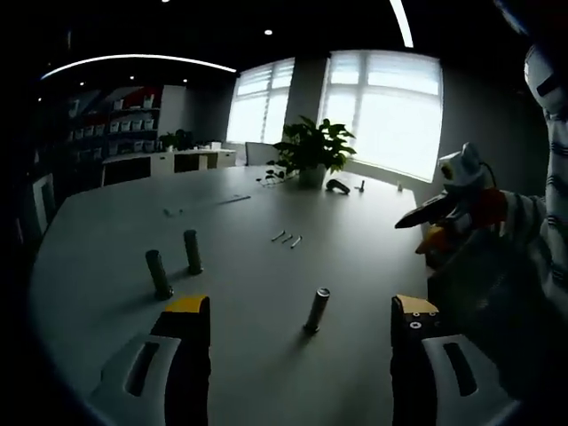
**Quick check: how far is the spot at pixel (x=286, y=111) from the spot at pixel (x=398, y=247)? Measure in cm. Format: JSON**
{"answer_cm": 308.2}

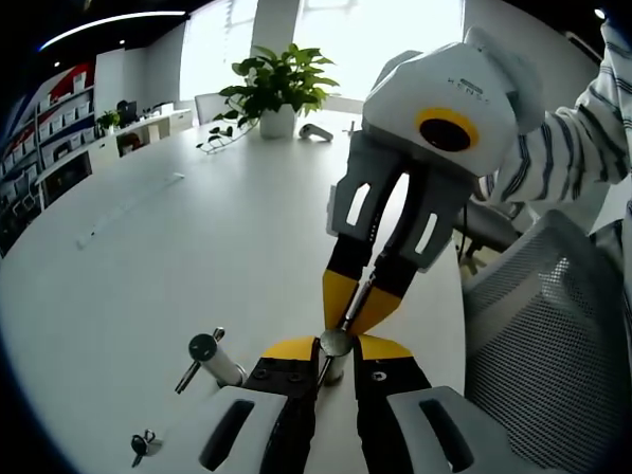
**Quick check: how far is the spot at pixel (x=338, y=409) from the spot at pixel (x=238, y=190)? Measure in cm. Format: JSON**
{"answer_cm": 37.7}

